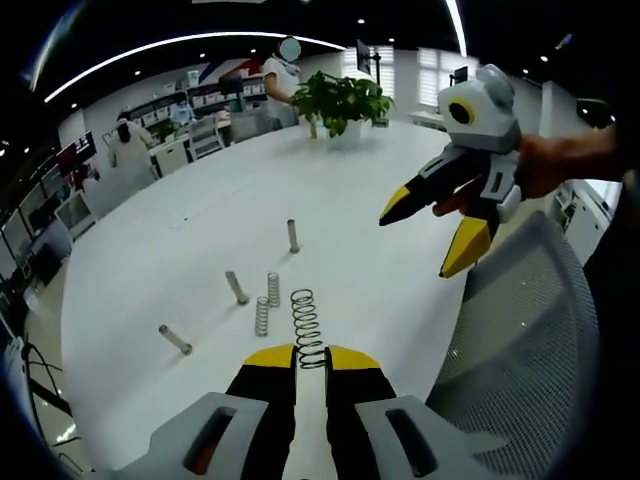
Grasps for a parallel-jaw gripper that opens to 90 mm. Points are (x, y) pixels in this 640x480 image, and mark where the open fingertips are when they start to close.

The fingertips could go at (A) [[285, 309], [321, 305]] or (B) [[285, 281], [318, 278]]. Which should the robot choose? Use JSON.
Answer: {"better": "A", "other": "misses"}

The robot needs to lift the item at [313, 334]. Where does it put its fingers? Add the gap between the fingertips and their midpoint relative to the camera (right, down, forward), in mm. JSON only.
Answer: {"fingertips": [[285, 319], [325, 312]], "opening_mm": 50, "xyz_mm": [-13, 81, 252]}

